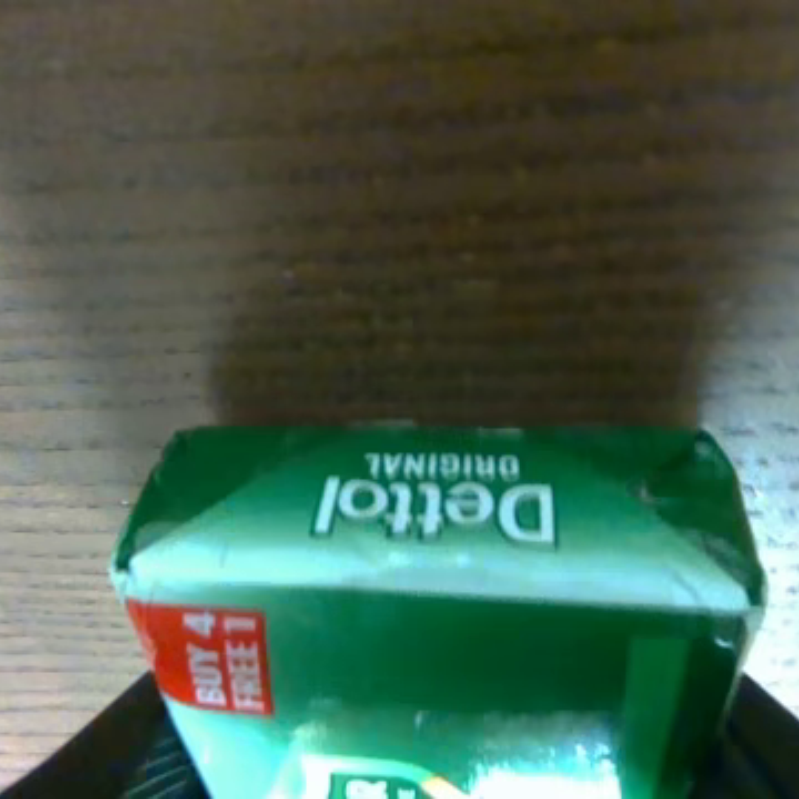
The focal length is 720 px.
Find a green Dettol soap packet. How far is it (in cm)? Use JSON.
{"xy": [444, 607], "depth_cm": 5.9}
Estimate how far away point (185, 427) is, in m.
0.080
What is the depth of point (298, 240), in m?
0.066
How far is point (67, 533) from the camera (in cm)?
9.2
